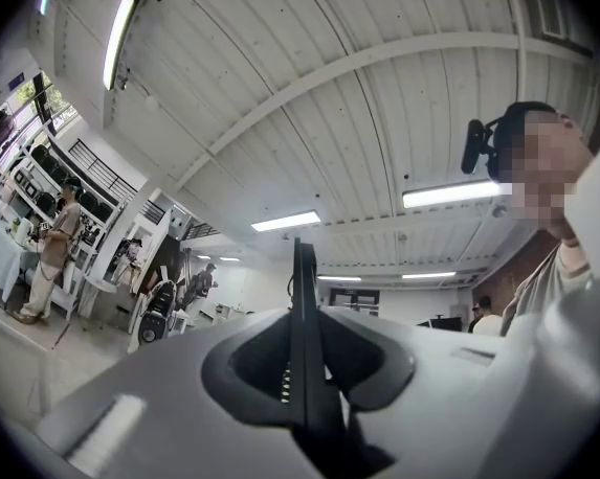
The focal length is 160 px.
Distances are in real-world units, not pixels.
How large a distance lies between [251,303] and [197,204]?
310.0cm

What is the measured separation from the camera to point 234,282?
5.073 metres

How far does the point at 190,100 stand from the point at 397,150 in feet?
7.715

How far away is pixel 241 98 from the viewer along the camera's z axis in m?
1.184

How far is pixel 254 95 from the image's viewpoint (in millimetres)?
1149

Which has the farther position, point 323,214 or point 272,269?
point 272,269

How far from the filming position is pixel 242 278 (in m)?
4.998

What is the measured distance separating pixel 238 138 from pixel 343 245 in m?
2.773

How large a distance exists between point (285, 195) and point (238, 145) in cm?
97.9

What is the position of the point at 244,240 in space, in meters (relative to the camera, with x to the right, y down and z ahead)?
(-1.394, 0.019, 3.841)

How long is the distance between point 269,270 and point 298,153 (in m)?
3.707

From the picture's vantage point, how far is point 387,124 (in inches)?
45.12

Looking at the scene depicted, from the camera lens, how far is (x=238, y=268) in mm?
5280

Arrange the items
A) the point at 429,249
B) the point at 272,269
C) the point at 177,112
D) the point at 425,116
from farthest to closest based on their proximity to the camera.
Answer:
1. the point at 272,269
2. the point at 429,249
3. the point at 177,112
4. the point at 425,116

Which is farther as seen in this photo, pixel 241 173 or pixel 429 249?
pixel 429 249

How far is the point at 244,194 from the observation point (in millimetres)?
2543

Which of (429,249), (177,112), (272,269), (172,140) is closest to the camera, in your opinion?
(177,112)

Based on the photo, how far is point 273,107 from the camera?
3.511 ft

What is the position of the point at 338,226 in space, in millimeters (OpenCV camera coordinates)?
(666, -223, 2659)

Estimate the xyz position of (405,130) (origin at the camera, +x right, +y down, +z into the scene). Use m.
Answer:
(0.999, -1.017, 1.129)

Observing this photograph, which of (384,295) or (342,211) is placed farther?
(384,295)

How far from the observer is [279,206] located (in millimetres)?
2659

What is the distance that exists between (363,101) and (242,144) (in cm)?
142.1
